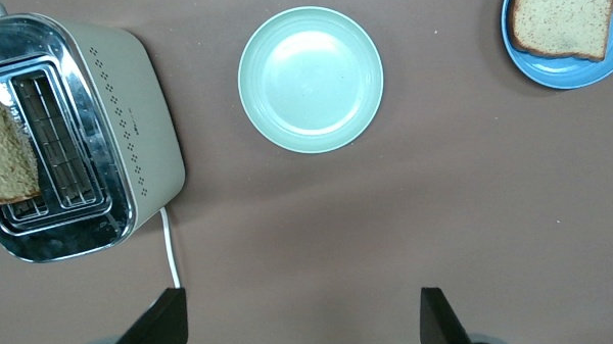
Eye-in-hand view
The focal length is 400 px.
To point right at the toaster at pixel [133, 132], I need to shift 8 inches left and 2 inches up.
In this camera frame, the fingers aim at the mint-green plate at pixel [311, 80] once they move up.
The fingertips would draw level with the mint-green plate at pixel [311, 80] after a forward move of 16 inches.
